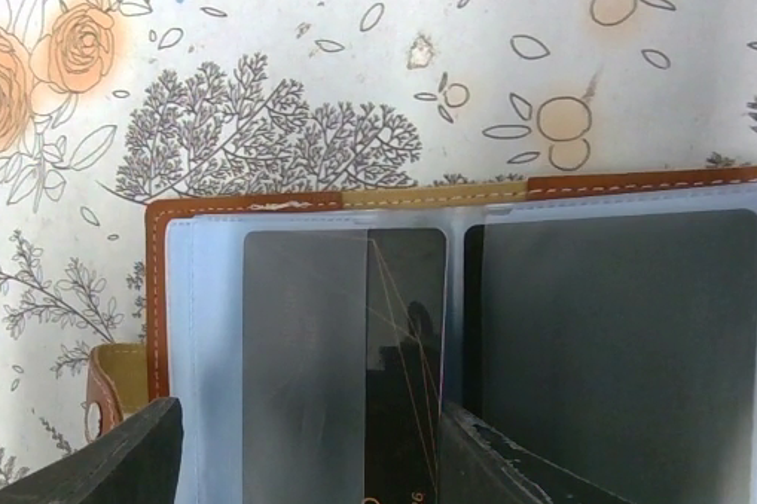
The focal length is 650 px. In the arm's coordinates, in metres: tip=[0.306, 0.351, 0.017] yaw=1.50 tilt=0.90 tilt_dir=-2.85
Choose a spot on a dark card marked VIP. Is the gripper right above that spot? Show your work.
Dark card marked VIP: pixel (403, 420)
Where the gripper would land: (309, 414)
Gap right in the image ≈ 0.023 m
Gap up in the image ≈ 0.001 m
Image right, in the arm's axes = (cos(yaw), sin(yaw)) = (cos(1.50), sin(1.50)) = (0.071, 0.997)
Image up, in the arm's axes = (-sin(yaw), cos(yaw)) = (-0.997, 0.071)
Move = gap right × image right + gap up × image up = 0.023 × (0.071, 0.997) + 0.001 × (-0.997, 0.071) = (0.001, 0.023) m
Target = tip + move = (0.306, 0.351) + (0.001, 0.023) = (0.307, 0.374) m
Distance to move = √(0.001² + 0.023²) = 0.023 m
Lined up (within 0.02 m)? 0.023 ≥ 0.02, so no
